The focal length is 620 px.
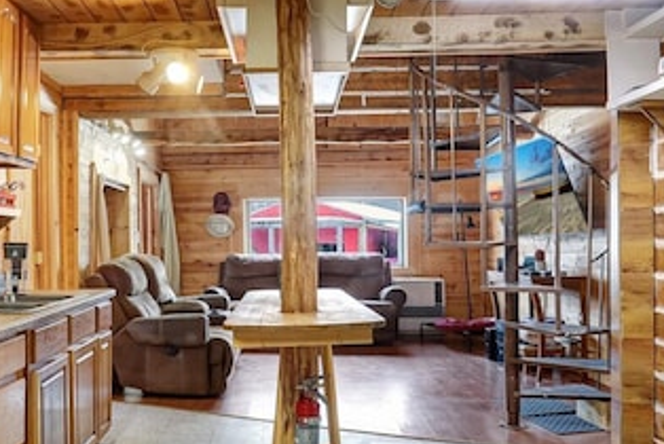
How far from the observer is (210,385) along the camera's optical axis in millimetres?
4511

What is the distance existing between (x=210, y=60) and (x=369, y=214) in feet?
16.6

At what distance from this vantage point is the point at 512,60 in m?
4.68

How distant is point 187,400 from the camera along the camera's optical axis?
14.4 feet

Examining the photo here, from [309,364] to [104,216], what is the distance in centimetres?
397

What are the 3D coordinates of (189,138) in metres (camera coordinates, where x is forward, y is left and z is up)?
(7.06, 1.69, 0.97)

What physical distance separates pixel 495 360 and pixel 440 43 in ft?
11.9

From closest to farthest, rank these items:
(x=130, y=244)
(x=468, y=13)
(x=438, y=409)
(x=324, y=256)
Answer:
(x=468, y=13) → (x=438, y=409) → (x=130, y=244) → (x=324, y=256)

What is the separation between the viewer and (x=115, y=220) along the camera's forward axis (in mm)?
6435

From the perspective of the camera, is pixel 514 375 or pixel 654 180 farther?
pixel 514 375

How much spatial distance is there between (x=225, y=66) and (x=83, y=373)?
299cm

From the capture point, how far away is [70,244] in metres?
4.67

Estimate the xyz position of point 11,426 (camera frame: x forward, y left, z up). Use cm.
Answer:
(201, 113, -72)

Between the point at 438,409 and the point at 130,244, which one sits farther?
the point at 130,244

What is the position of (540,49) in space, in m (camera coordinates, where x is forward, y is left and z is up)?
(3.81, -1.16, 0.98)

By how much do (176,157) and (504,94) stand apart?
5.28 meters

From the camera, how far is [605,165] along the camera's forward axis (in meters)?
5.23

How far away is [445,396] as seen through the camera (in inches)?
189

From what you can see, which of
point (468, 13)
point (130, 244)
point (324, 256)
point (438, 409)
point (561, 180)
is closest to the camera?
point (468, 13)

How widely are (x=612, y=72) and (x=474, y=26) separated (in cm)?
81

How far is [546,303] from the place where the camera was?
20.5 ft

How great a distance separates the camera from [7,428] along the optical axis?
6.48 feet

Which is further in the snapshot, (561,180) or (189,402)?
(561,180)
